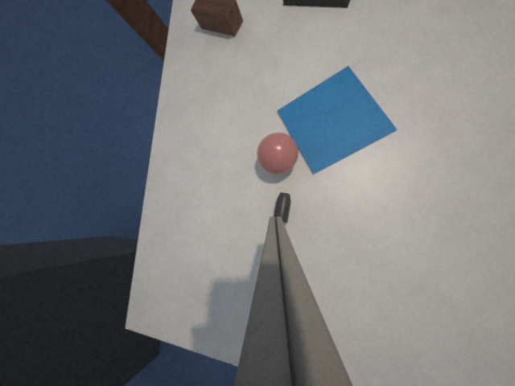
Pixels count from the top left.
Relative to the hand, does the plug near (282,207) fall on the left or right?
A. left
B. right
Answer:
B
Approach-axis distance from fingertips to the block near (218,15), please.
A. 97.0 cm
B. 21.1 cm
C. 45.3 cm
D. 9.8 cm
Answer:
B
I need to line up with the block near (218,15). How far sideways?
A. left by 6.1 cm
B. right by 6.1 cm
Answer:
A
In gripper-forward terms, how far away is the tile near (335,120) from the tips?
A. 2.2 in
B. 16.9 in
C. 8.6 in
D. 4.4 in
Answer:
D
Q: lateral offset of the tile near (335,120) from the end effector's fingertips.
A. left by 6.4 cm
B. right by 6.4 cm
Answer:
B
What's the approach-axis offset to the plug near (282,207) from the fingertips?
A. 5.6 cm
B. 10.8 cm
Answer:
A
